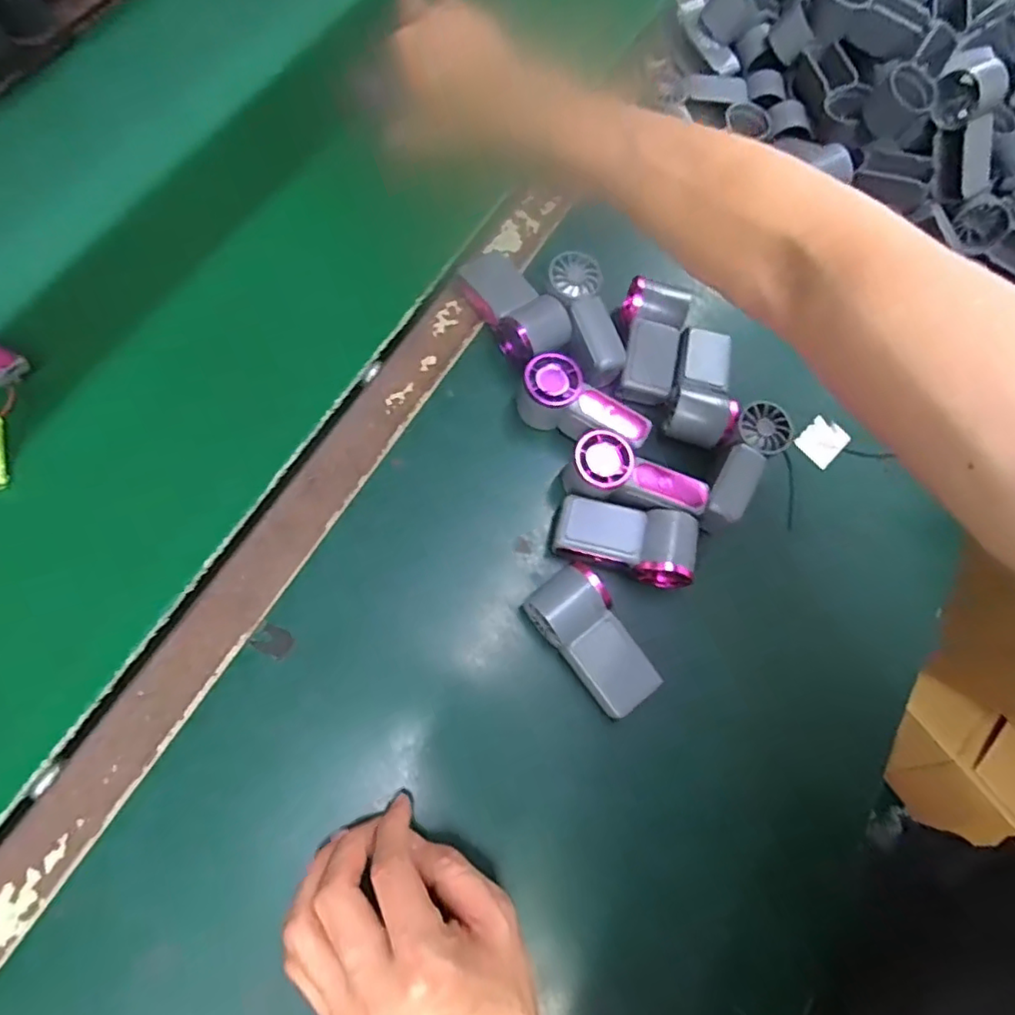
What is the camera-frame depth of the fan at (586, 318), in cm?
44.5
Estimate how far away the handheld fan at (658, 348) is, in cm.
45.1
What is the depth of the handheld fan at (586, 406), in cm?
42.1
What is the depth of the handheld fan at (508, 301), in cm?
45.2
